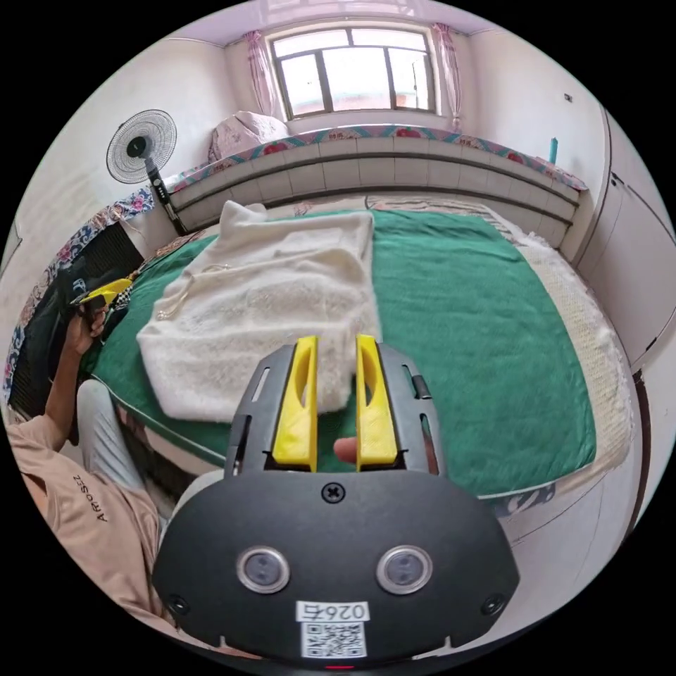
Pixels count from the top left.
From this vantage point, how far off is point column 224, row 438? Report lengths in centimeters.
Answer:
Around 25.9 centimeters
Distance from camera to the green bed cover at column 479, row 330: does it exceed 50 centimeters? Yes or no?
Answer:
No
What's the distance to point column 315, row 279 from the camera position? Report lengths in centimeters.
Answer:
Around 39.7 centimeters
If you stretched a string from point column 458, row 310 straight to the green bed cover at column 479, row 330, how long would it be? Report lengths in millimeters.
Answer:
Around 58 millimeters
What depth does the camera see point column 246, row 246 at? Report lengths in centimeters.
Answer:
Around 58.4 centimeters
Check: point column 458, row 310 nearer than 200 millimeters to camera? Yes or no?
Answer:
No
